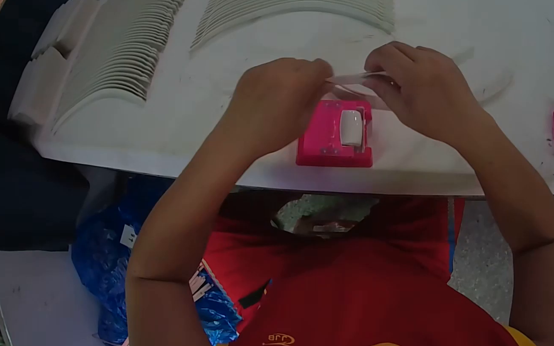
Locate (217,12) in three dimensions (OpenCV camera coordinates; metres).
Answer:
(-0.140, -0.335, 0.470)

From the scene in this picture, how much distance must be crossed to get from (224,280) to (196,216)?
12.61 inches

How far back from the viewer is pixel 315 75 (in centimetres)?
24.8

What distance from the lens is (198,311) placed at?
970 mm

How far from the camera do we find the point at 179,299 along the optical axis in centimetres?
27.7

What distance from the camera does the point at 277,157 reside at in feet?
1.294

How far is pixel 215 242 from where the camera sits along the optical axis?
1.843 feet

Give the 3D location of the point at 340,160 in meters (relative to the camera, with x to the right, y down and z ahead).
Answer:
(0.090, -0.017, 0.364)

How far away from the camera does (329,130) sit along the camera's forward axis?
0.365m

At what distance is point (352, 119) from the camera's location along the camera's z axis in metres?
0.364

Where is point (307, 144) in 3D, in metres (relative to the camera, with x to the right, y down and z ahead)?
(0.043, -0.041, 0.368)

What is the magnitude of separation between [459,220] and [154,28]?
82.9 cm

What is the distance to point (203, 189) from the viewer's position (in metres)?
0.264

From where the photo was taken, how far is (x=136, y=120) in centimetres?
47.9
